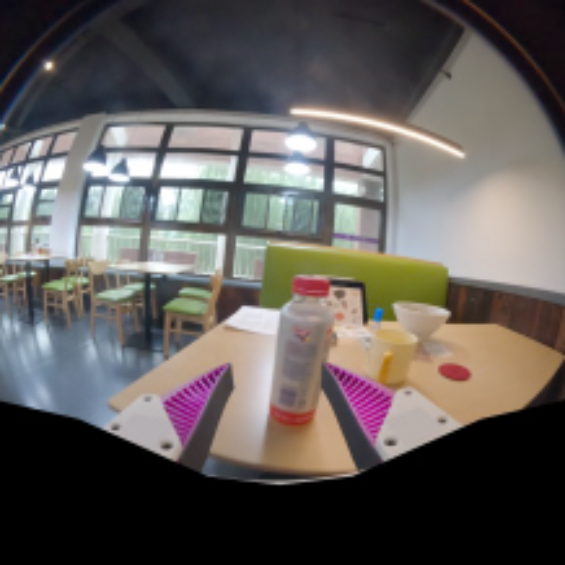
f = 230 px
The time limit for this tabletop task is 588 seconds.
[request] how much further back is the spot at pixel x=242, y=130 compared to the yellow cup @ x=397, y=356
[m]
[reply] 2.55 meters
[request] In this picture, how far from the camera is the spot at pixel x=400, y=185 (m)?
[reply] 2.85 meters
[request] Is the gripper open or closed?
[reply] The gripper is open.
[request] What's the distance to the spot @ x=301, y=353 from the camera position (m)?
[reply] 0.24 meters
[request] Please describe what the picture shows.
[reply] The picture shows a gripper in front of a bottle with a red cap on a wooden table, with a yellow cup and a white bowl nearby, in a dining area with green seating and large windows.
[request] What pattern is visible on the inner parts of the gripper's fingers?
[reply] The inner parts of the fingers have a pattern of purple ridges.
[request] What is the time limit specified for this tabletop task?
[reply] The specified time limit is 588 seconds.
